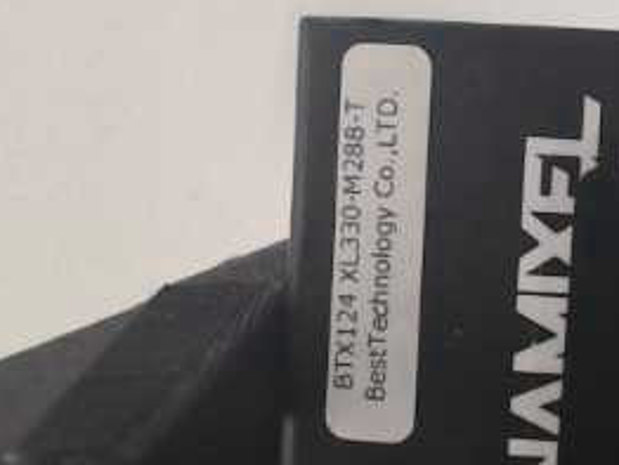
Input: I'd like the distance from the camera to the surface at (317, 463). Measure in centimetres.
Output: 13.6
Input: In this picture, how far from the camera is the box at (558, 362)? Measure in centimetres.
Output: 13.1
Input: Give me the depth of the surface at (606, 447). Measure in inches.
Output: 5.1
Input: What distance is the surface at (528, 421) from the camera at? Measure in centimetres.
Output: 13.2
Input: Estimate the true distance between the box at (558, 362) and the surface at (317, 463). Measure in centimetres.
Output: 2.3
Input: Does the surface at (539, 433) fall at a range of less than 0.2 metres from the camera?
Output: yes
